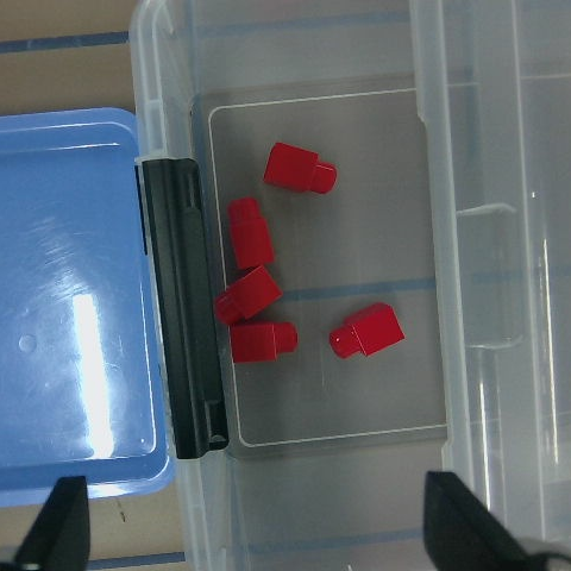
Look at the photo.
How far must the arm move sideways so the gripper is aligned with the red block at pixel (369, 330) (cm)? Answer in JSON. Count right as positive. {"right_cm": 12.1}
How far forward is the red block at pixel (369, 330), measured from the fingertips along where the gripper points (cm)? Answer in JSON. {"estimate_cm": 31.1}
